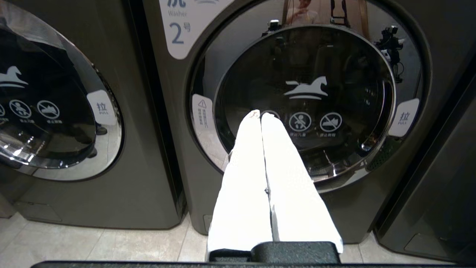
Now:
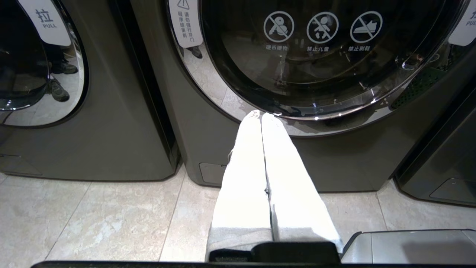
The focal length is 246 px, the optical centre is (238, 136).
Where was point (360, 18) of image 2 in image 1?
[325, 116]
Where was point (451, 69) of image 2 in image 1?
[396, 150]
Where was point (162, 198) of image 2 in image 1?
[168, 246]
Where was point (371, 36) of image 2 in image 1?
[335, 127]
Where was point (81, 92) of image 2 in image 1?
[115, 155]
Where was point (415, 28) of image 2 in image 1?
[365, 123]
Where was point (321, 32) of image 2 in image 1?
[299, 124]
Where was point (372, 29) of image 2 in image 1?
[335, 123]
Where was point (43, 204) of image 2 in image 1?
[59, 249]
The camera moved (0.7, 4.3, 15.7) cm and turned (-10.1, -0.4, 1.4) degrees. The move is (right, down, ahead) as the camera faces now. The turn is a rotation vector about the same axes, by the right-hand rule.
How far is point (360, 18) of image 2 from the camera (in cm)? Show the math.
Same point in image 1: (325, 116)
Lens distortion: small
Corrected for the turn = (325, 116) rotated by (10.1, 0.4, -1.4) degrees = (329, 69)
Disparity in y = 69 - 18 = 51 px
Pixels from centre = 69 - 136 = -67 px
Depth = (focal length * move down - pixels from centre * move ahead) / disparity = (246 * 4.3 - (-67) * 15.7) / 51 = (1057.8 - (-1051.9)) / 51 = 2109.7 / 51 = 41.4 cm
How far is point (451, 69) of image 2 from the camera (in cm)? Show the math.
Same point in image 1: (396, 150)
Lens distortion: small
Corrected for the turn = (396, 150) rotated by (10.1, 0.4, -1.4) degrees = (399, 102)
Disparity in x = 399 - 451 = -52 px
Pixels from centre = 399 - 238 = 161 px
Depth = (focal length * move right - pixels from centre * move ahead) / disparity = (246 * 0.7 - 161 * 15.7) / (-52) = (172.2 - 2527.7) / (-52) = -2355.5 / (-52) = 45.3 cm
